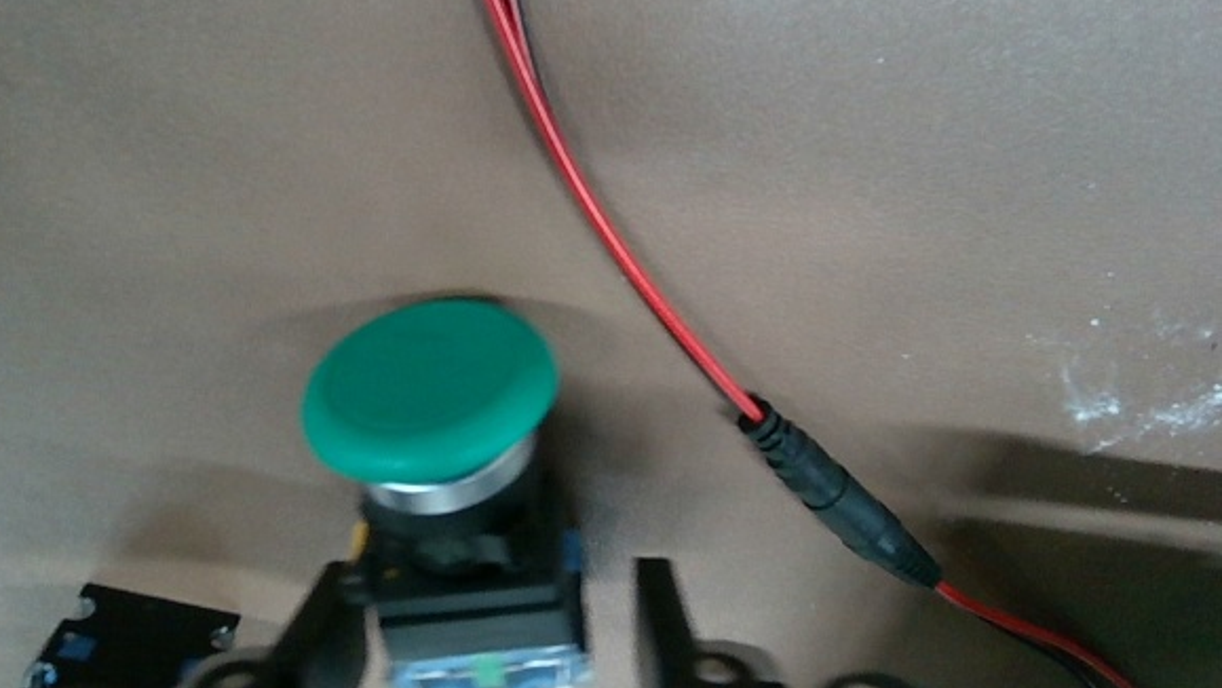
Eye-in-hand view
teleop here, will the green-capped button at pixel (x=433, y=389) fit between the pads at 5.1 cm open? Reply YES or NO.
YES
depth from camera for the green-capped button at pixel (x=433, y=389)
12.3 cm
